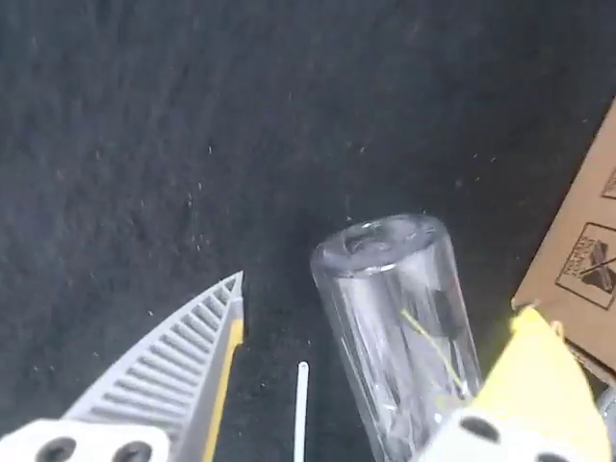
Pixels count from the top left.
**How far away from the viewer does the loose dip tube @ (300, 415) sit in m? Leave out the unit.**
0.165

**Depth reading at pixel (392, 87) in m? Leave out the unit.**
0.144

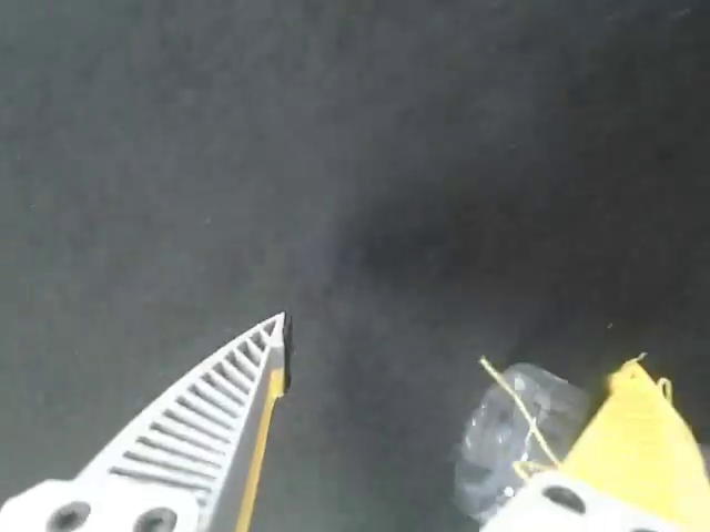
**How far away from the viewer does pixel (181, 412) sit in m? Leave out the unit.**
0.095

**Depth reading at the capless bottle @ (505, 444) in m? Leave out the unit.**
0.144

